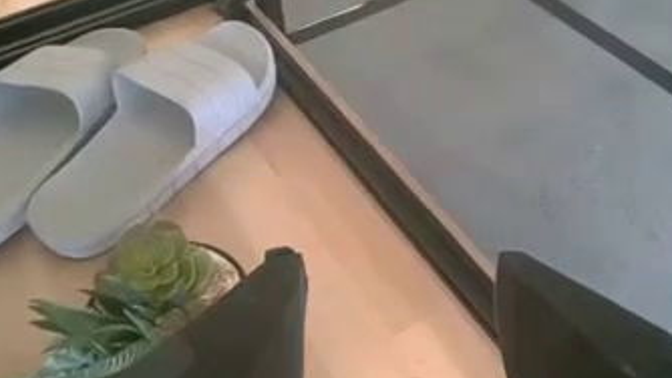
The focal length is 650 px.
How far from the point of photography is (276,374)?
7.9 cm

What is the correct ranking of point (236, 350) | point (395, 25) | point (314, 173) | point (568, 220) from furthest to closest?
point (395, 25), point (568, 220), point (314, 173), point (236, 350)

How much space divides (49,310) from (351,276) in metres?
0.207

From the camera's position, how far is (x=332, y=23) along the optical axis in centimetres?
216.5

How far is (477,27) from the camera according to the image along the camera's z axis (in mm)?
2093

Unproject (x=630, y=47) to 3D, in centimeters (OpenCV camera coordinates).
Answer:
(90.7, -43.6, 198.6)

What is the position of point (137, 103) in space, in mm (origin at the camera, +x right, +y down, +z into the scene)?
(-165, -71, 545)

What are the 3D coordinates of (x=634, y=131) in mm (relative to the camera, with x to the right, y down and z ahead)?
(805, -155, 1744)

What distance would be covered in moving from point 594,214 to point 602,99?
431 mm

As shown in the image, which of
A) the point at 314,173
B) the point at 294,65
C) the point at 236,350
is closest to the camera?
the point at 236,350

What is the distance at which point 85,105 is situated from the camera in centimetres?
54.3

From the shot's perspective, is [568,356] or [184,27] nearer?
[568,356]

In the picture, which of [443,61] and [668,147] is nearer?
[668,147]

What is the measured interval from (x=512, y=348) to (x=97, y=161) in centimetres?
48.4

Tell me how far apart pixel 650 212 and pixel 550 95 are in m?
0.461

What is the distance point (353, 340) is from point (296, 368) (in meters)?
0.355

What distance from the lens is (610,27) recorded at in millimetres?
2056

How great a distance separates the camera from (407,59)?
6.546 ft

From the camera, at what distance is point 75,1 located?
69.4 cm

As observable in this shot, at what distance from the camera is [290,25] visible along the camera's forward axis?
2175 mm

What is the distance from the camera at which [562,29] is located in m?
2.061

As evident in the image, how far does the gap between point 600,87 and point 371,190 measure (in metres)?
1.563

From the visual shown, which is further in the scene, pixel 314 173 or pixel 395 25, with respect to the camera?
pixel 395 25
